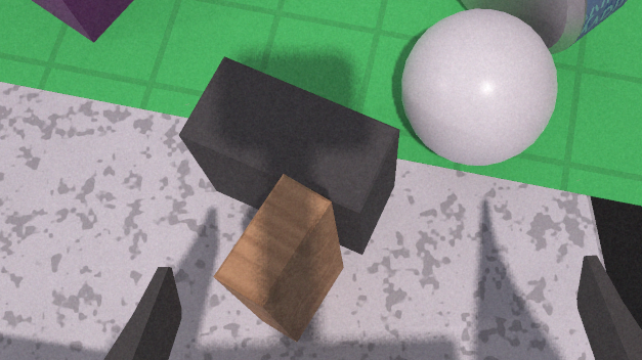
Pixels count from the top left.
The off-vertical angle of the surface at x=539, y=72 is 52°.
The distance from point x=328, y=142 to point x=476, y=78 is 54 millimetres.
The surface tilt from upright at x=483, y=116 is 43°.
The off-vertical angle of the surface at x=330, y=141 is 90°.
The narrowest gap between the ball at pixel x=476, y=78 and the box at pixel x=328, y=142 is 13 millimetres.
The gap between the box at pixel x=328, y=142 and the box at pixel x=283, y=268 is 5 millimetres.
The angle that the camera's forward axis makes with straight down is 19°.
